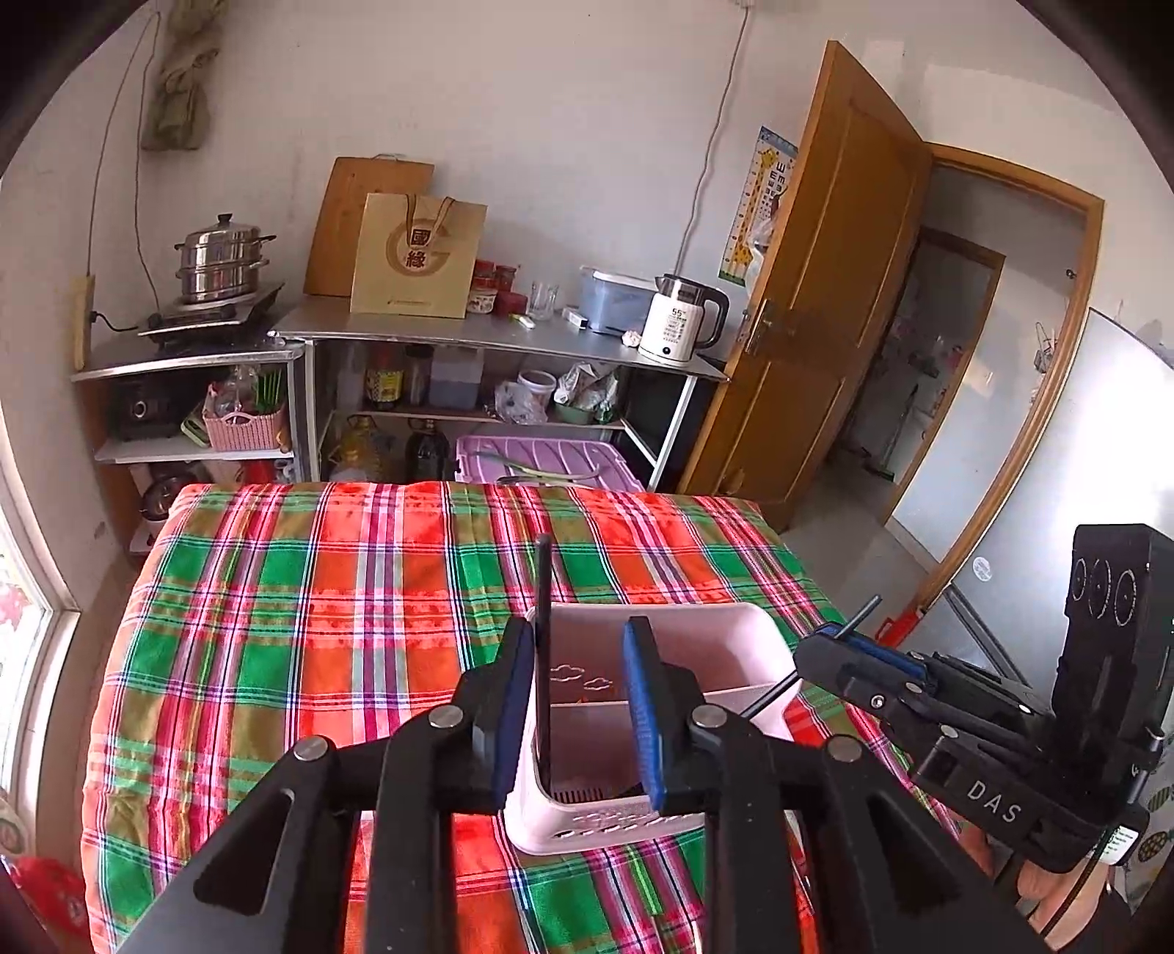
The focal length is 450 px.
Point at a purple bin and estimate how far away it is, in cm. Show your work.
Pixel: (544, 463)
Opposite edges: (457, 457), (627, 466)
Apparent span = sqrt((627 - 457)^2 + (466 - 457)^2) = 170 px
Real span: about 53.7 cm
Distance = focal length * real span / apparent span = 450 * 53.7 / 170 = 142.1 cm
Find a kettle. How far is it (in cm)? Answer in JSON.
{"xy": [679, 323], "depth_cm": 108.8}
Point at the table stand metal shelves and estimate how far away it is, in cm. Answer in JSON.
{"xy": [500, 331], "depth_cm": 106.8}
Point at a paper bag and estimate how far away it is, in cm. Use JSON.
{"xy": [419, 257], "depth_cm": 94.3}
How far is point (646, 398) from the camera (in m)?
1.500
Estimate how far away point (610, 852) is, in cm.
23.5
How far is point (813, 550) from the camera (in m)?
2.021
